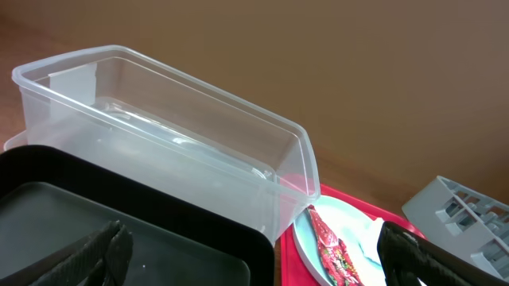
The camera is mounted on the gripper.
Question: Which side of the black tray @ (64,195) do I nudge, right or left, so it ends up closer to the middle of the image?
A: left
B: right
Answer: A

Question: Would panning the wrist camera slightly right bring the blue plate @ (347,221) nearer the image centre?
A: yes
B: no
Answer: A

